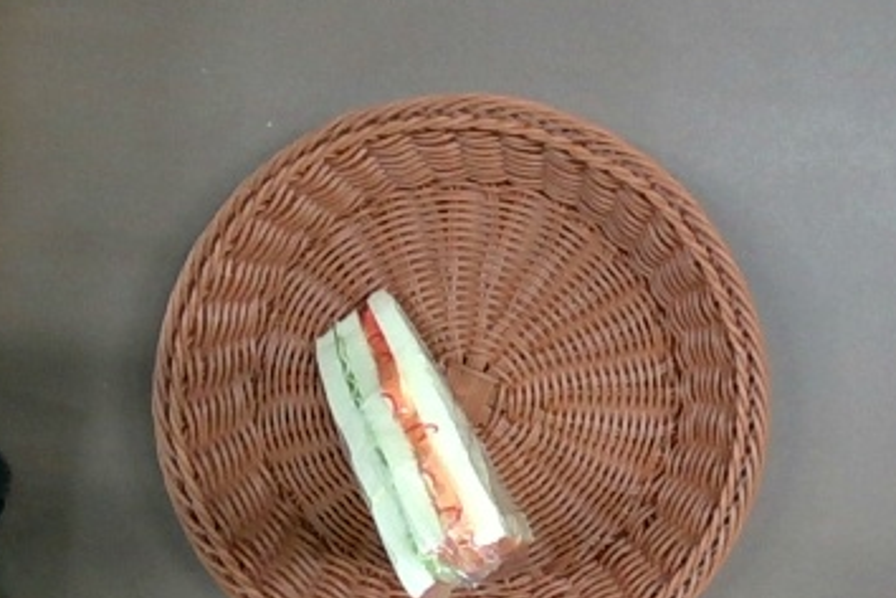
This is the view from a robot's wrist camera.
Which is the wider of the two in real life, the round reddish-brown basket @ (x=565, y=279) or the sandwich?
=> round reddish-brown basket
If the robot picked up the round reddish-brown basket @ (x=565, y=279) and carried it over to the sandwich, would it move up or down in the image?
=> down
